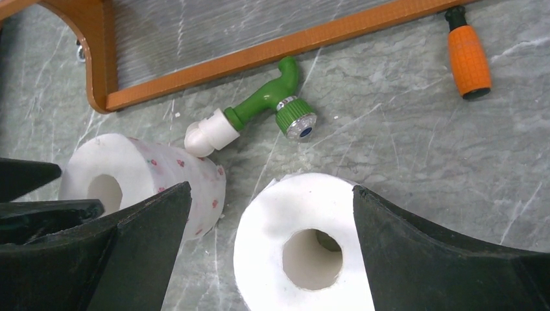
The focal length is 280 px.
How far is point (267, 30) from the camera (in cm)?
33.4
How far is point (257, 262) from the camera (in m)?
0.190
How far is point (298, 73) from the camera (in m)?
0.304
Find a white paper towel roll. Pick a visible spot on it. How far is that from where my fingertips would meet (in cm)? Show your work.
Where the fingertips would meet: pixel (269, 189), depth ≈ 14.9 cm
White paper towel roll: pixel (120, 168), depth ≈ 23.5 cm
Forward = object depth − fingertip depth = 23.5 − 14.9 = 8.6 cm
Right of the fingertips ≈ -12.8 cm
Down from the fingertips ≈ -0.6 cm
Distance = √(forward² + right² + down²) = √(8.6² + (-12.8)² + (-0.6)²) = 15.4 cm
